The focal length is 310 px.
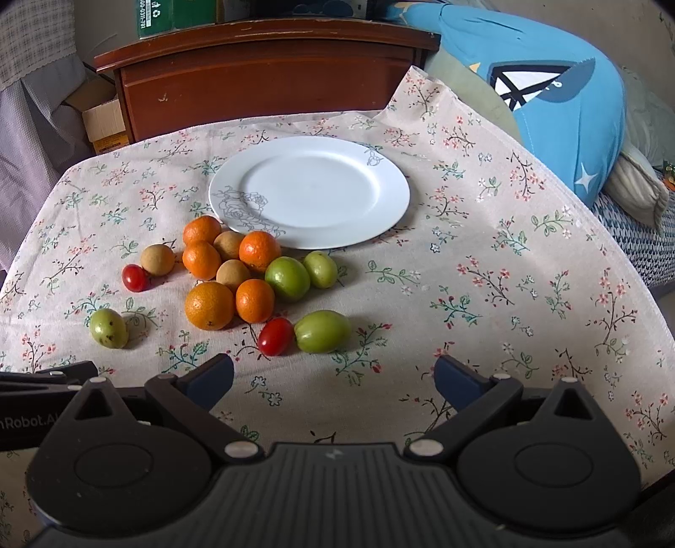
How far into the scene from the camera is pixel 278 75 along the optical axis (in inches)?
14.54

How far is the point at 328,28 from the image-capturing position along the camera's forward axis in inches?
12.31

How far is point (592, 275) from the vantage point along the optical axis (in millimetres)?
220

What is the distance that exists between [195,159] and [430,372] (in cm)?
36.6

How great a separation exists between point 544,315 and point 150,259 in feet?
1.12

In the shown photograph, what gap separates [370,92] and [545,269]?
35.6 cm

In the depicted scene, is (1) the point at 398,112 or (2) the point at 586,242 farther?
(1) the point at 398,112

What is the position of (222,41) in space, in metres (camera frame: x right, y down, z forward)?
(-0.143, -0.313, 0.297)

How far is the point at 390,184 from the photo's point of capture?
1.052 ft

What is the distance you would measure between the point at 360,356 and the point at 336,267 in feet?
0.23

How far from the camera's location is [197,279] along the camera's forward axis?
23.7 centimetres

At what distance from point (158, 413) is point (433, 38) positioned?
52.0 centimetres

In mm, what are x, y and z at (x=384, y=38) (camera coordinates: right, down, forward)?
(71, -342, 336)

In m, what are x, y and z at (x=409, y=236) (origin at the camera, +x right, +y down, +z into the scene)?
(0.070, -0.043, 0.280)

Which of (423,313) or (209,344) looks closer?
(209,344)

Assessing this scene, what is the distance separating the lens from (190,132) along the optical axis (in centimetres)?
39.4

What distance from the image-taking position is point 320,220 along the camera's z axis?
11.27 inches

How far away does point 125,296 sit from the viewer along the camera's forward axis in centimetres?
21.9

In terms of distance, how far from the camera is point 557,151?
21.8 centimetres

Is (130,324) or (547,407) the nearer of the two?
(547,407)

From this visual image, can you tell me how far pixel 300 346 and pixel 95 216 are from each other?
299 mm

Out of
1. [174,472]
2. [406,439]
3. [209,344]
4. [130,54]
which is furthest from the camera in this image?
[130,54]

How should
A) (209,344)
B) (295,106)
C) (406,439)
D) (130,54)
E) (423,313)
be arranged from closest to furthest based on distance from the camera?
(406,439) < (209,344) < (423,313) < (130,54) < (295,106)
